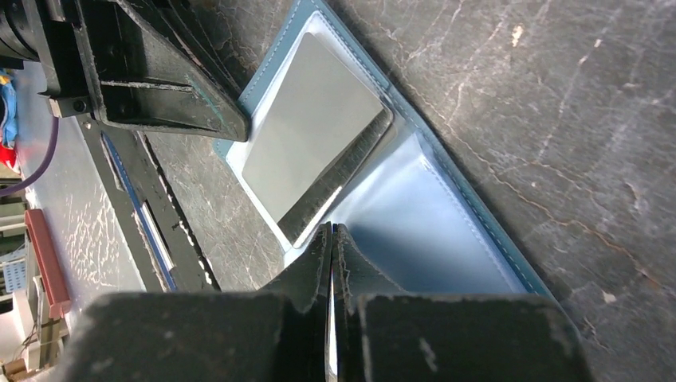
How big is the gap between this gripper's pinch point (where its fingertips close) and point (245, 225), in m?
0.081

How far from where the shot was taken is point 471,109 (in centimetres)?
11.3

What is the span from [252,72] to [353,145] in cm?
8.3

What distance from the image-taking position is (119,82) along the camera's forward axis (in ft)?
0.589

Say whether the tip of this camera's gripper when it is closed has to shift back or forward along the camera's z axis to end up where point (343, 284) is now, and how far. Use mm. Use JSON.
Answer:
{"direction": "back", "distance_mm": 66}

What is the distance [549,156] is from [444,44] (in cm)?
5.0

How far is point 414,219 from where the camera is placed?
127 millimetres

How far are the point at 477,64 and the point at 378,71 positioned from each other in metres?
0.036

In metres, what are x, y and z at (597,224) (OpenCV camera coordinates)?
(0.073, 0.009, 0.095)

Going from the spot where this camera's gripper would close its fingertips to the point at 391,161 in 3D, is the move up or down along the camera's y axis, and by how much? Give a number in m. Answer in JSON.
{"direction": "up", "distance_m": 0.029}

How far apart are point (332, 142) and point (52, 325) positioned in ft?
2.783

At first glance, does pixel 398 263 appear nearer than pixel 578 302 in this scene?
No

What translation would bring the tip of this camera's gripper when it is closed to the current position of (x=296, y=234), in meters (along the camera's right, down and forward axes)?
(-0.018, 0.004, 0.023)

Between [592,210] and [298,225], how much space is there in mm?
118

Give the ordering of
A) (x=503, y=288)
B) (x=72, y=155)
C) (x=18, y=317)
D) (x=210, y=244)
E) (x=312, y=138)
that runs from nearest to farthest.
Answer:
(x=503, y=288) → (x=312, y=138) → (x=210, y=244) → (x=72, y=155) → (x=18, y=317)

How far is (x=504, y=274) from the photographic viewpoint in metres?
0.110

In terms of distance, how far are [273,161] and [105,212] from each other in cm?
31.1

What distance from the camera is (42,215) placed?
635 millimetres

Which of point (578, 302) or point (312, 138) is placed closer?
point (578, 302)

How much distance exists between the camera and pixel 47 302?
619mm

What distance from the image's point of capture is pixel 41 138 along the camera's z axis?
1.845 feet

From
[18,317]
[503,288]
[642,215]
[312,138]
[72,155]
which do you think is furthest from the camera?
[18,317]

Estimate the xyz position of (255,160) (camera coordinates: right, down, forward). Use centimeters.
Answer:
(-4.3, -1.7, 18.2)

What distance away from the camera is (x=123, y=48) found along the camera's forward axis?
0.177 metres

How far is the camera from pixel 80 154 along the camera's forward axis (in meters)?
0.418

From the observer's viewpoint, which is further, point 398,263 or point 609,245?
point 398,263

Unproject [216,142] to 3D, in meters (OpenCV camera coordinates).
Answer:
(-0.073, -0.031, 0.210)
